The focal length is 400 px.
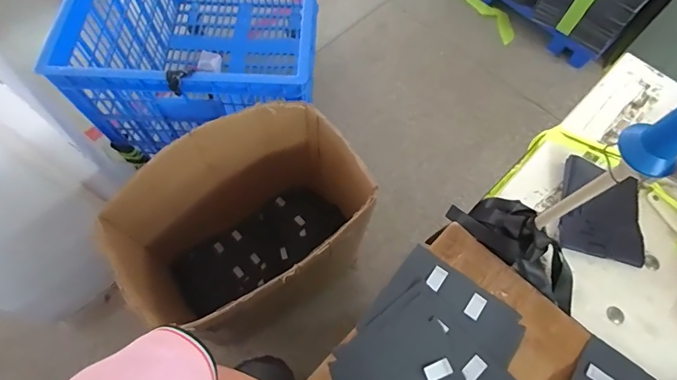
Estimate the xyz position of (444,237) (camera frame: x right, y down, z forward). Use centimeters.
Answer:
(17.3, 7.8, 65.4)

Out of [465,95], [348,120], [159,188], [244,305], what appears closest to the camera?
[244,305]

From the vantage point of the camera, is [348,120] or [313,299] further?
[348,120]

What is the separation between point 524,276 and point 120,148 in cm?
133.7

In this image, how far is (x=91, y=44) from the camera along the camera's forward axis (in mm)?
1200

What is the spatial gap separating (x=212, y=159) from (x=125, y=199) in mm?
223

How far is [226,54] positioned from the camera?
1.777 m

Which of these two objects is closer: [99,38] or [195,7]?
[99,38]

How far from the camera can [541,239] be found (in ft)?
1.955

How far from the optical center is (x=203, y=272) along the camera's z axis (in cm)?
141.3

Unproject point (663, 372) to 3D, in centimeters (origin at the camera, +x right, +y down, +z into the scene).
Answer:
(47.6, 26.8, 59.1)

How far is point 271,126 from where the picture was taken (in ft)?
3.292

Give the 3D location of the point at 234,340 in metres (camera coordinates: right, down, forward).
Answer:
(-0.352, 0.511, 1.359)

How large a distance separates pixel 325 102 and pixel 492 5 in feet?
3.537

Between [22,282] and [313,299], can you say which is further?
[313,299]

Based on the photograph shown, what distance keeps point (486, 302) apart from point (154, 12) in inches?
67.07

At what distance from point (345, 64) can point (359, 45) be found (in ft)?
0.442

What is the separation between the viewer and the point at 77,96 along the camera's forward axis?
3.747 ft

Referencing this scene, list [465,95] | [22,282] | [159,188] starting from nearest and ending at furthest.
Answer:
[159,188]
[22,282]
[465,95]

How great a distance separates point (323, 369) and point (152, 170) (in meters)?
0.614

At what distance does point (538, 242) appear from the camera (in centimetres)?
59.5

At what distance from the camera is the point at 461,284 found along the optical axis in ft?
2.025

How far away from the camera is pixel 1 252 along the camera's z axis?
3.382ft
